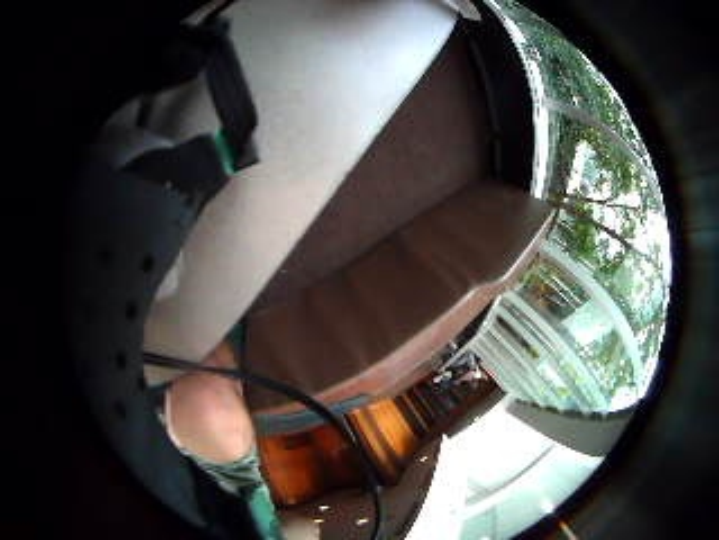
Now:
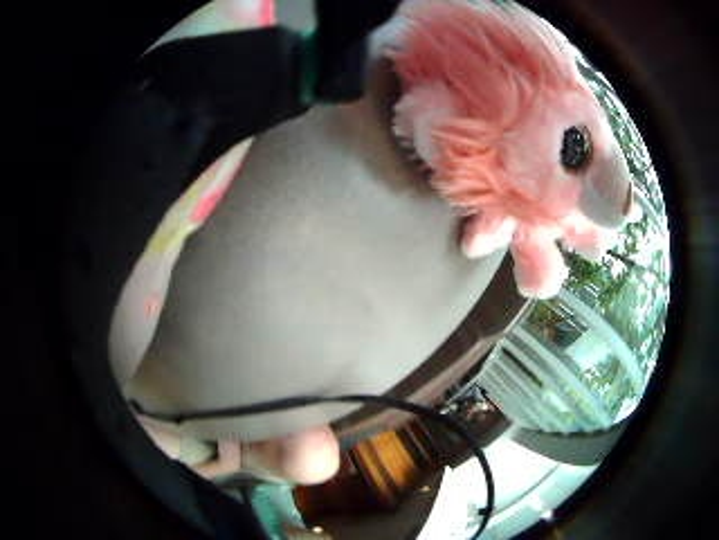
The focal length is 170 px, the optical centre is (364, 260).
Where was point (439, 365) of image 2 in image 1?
[418, 322]
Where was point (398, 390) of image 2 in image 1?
[367, 354]
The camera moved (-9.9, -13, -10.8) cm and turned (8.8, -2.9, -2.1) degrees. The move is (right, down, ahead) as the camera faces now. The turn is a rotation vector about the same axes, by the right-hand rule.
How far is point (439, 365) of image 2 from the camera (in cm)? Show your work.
Same point in image 1: (418, 322)
Lens distortion: too large to triangulate
Estimated depth ≈ 49.1 cm
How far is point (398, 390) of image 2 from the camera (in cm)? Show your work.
Same point in image 1: (367, 354)
Lens distortion: too large to triangulate
Estimated depth ≈ 48.9 cm
